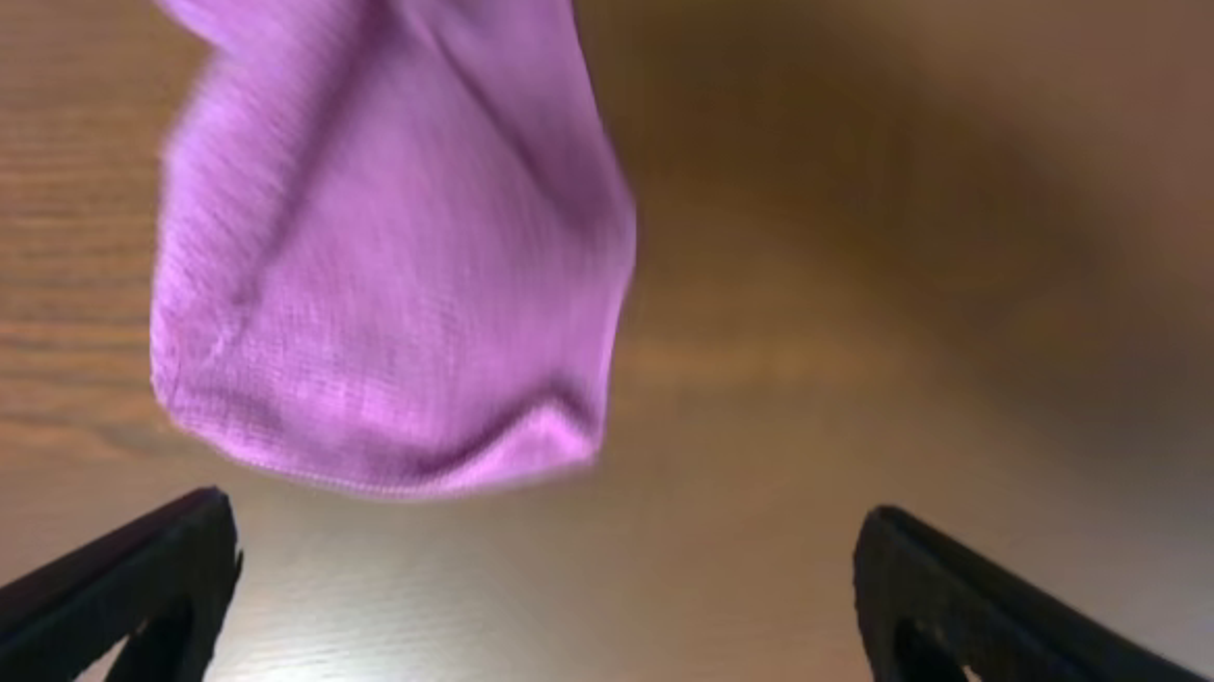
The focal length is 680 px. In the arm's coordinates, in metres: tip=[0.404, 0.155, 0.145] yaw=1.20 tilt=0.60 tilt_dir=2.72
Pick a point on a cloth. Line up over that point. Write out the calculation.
Cloth: pixel (352, 321)
Spot straight below the gripper: (529, 473)
Error right in the image ≈ -0.064 m
Error up in the image ≈ 0.054 m
Image right, in the arm's axes = (cos(yaw), sin(yaw)) = (cos(1.20), sin(1.20)) = (0.362, 0.932)
Image up, in the arm's axes = (-sin(yaw), cos(yaw)) = (-0.932, 0.362)
Move = error right * image right + error up * image up = -0.064 * (0.362, 0.932) + 0.054 * (-0.932, 0.362) = (-0.073, -0.040) m
New position = tip + move = (0.404, 0.155) + (-0.073, -0.040) = (0.331, 0.115) m
Distance to move = sqrt((-0.073)^2 + (-0.040)^2) = 0.083 m
Lined up already (within 0.02 m)? 0.083 >= 0.02, so no
